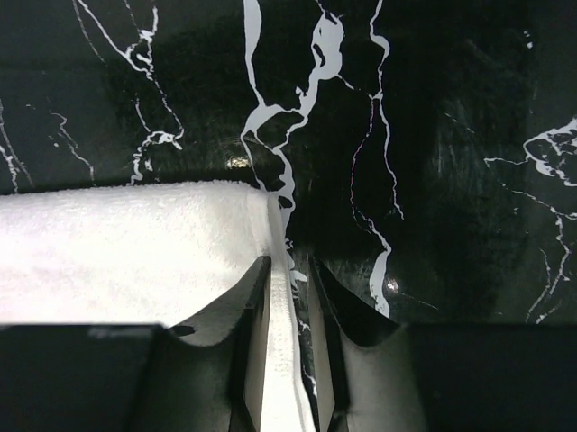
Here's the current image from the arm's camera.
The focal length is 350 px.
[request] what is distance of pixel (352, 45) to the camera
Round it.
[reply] approximately 12 centimeters
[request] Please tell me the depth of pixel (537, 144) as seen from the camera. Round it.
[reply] approximately 12 centimeters
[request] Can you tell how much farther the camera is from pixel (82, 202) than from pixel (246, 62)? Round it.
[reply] approximately 3 centimeters
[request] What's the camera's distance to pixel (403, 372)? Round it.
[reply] approximately 4 centimeters
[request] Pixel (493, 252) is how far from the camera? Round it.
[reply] approximately 14 centimeters
